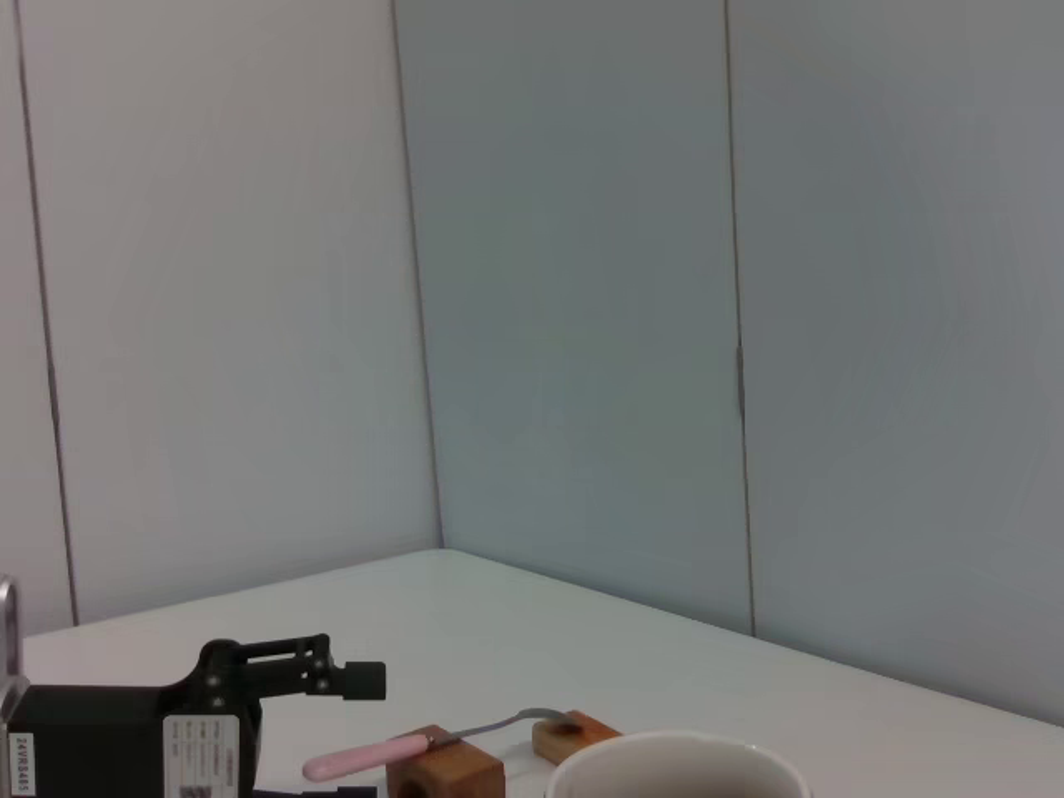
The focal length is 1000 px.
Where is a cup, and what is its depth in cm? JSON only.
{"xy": [655, 763], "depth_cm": 32.7}
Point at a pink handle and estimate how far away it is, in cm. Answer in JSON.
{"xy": [334, 765], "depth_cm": 44.3}
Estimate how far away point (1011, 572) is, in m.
0.552
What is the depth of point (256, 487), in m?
0.899
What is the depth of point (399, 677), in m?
0.652
